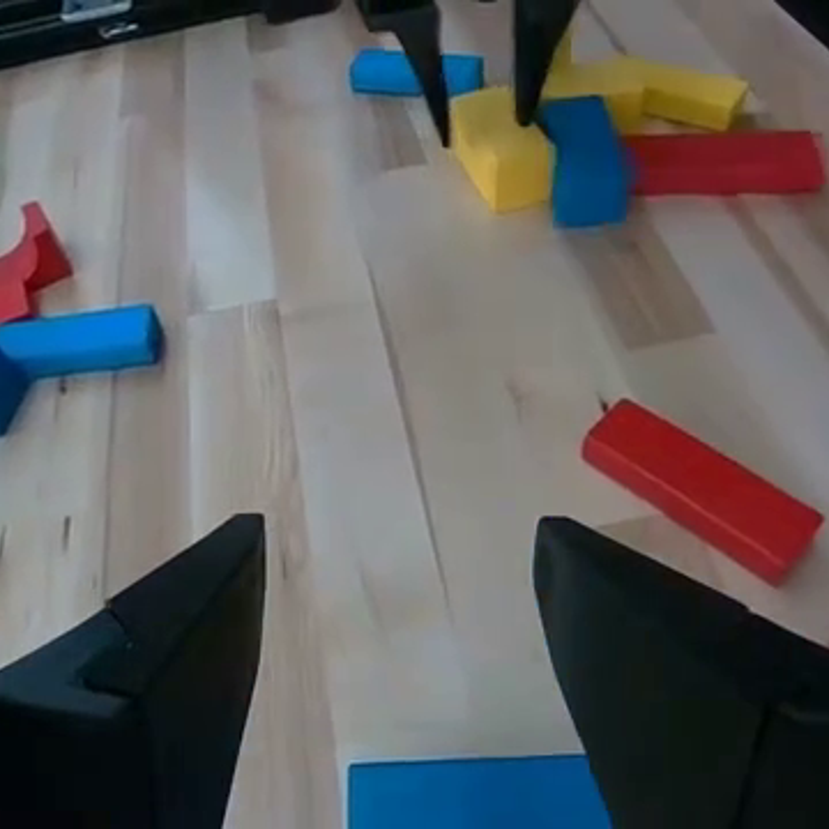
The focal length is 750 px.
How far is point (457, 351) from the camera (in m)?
0.32
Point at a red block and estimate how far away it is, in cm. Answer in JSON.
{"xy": [717, 498], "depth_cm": 24.4}
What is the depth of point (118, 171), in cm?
43.6
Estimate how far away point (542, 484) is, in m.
0.27
